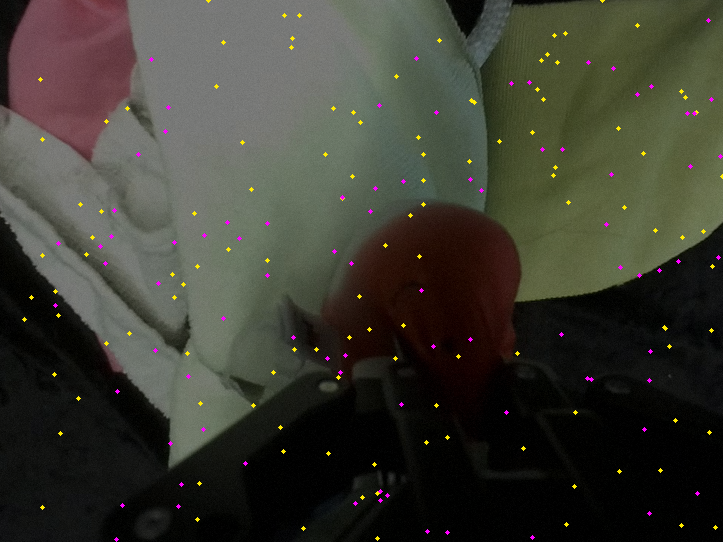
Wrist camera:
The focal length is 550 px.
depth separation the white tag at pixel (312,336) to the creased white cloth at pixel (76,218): 90 millimetres.
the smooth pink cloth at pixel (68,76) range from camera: 243 millimetres.
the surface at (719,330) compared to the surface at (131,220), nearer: The surface at (131,220).
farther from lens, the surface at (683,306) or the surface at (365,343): The surface at (683,306).
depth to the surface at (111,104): 252 millimetres.
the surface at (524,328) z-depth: 349 millimetres.
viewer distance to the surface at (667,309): 357 millimetres.
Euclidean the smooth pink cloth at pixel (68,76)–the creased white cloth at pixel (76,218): 64 millimetres.
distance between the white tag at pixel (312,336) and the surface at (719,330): 317 millimetres.
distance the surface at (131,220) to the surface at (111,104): 57 millimetres.
